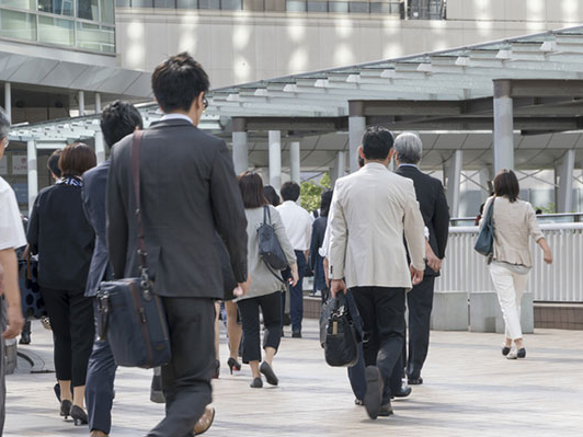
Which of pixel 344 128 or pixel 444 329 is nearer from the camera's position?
pixel 444 329

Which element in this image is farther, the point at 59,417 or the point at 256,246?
the point at 256,246

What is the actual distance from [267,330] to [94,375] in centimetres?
420

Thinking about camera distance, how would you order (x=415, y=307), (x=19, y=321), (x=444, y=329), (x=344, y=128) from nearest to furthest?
(x=19, y=321) < (x=415, y=307) < (x=444, y=329) < (x=344, y=128)

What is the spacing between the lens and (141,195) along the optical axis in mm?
5713

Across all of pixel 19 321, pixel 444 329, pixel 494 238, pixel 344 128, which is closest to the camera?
pixel 19 321

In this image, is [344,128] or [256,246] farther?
[344,128]

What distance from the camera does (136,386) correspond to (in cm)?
1135

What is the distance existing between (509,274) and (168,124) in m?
8.14

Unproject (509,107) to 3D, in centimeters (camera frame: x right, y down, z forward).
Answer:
(386, -196, 2414)

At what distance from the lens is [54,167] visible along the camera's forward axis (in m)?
9.75

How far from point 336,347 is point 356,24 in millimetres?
58293

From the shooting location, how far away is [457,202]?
5160 centimetres

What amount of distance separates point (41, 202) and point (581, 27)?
41.7ft

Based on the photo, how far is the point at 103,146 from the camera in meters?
39.0

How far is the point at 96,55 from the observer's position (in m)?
47.2

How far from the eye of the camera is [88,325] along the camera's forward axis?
8605 mm

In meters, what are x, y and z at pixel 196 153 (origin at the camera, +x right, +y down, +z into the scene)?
(-0.39, -0.27, 5.67)

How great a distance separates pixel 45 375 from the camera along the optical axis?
12536 millimetres

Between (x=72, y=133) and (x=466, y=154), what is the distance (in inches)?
830

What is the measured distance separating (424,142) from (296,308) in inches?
1320

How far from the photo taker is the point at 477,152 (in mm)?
52407

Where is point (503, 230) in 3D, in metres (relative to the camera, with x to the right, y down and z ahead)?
(2.06, 0.12, 13.24)
